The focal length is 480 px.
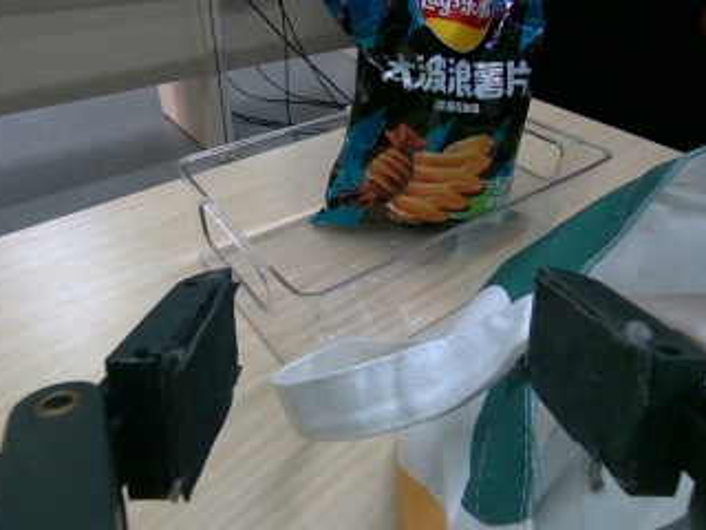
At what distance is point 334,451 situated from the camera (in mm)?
240

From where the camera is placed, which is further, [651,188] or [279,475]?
[279,475]

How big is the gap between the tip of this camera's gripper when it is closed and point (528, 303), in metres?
0.048

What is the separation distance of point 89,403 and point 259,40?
1.700 metres

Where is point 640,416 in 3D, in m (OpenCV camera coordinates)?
(0.041, 0.022, 0.069)

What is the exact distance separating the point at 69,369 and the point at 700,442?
0.293 meters

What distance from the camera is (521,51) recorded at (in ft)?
1.017

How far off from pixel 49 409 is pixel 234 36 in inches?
65.12

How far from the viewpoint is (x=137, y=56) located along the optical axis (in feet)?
4.494

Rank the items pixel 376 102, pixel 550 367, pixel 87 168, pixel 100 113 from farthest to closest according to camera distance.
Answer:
pixel 100 113, pixel 87 168, pixel 376 102, pixel 550 367

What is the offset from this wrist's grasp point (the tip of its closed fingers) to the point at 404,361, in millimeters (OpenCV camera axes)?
(9, 23, 41)

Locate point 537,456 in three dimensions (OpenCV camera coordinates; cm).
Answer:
(4.5, 4.7, 11.8)

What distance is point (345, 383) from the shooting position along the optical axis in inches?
6.33

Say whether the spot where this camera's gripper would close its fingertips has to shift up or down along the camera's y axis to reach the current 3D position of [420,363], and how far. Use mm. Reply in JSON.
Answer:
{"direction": "down", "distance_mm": 24}

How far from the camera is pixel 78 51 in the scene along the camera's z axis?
126.5cm

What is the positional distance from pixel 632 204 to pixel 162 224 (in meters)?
0.324

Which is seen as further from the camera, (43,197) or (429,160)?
(43,197)

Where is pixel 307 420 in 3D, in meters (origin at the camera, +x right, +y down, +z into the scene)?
(-0.016, 0.056, 0.172)

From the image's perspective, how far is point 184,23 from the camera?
1.405 metres

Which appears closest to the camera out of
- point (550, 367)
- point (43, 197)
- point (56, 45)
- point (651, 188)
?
point (550, 367)

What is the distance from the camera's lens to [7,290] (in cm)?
31.3

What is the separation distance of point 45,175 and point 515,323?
1863 millimetres

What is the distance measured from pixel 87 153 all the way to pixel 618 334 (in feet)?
6.589

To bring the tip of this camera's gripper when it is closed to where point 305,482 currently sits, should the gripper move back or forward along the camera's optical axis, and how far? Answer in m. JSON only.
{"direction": "forward", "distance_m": 0.114}

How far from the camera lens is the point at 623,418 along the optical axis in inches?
2.85

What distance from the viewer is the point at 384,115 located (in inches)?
12.08

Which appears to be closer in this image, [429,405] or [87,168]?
[429,405]
